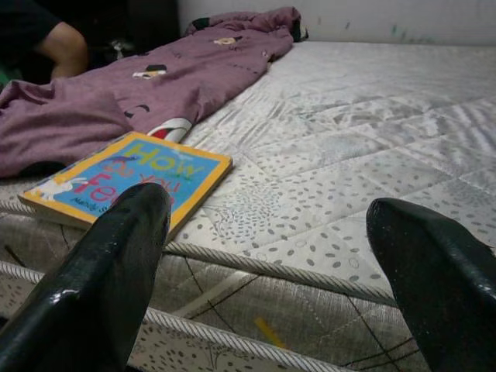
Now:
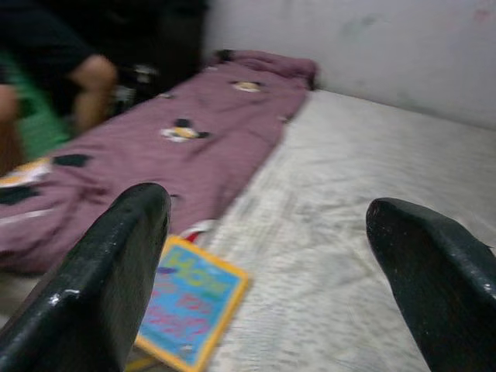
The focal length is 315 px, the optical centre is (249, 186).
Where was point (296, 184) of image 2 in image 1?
[285, 96]
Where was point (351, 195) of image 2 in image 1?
[350, 97]
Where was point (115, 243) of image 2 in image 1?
on the gripper
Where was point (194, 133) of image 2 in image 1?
[167, 72]
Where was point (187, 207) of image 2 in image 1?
[155, 112]
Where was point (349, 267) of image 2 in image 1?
[355, 144]
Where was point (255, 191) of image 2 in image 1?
[238, 105]
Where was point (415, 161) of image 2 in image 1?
[419, 71]
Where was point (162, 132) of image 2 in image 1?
[131, 74]
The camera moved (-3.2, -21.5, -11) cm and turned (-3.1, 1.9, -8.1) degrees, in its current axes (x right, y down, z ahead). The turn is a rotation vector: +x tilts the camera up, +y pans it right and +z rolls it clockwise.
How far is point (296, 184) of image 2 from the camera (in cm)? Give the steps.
In image 1: (285, 96)
Lens distortion: small
With the camera's turn undone = (285, 96) rotated by (3.1, -1.9, 8.1) degrees = (289, 83)
Disparity in y = 83 - 184 = -101 px
Pixels from centre = 83 - 186 = -103 px
Depth = (focal length * move down - pixels from centre * move ahead) / disparity = (315 * (-21.5) - (-103) * (-11)) / (-101) = (-6772.5 - 1133) / (-101) = -7905.5 / (-101) = 78.3 cm
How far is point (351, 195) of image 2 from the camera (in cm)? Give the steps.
In image 1: (350, 97)
Lens distortion: small
With the camera's turn undone = (350, 97) rotated by (3.1, -1.9, 8.1) degrees = (353, 94)
Disparity in y = 94 - 195 = -101 px
Pixels from centre = 94 - 186 = -92 px
Depth = (focal length * move down - pixels from centre * move ahead) / disparity = (315 * (-21.5) - (-92) * (-11)) / (-101) = (-6772.5 - 1012) / (-101) = -7784.5 / (-101) = 77.1 cm
